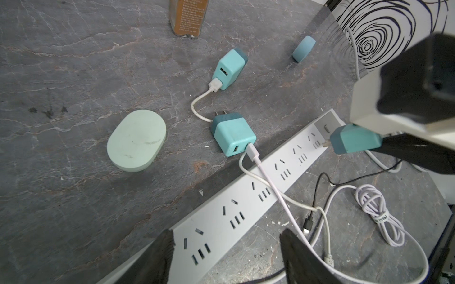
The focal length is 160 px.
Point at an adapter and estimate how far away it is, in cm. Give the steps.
Location: (233, 133)
Edges: (217, 142), (247, 122)
Apparent size = √((247 − 217)² + (142 − 122)²) = 36 px
Actual size ≈ 4.4 cm
Distance = focal length × actual size / apparent size = 160 × 4.4 / 36 = 19.6 cm
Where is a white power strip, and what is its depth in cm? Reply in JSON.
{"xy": [214, 227], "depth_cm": 14.3}
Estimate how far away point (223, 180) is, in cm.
19.5
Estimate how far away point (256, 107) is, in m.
0.26
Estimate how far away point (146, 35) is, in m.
0.22
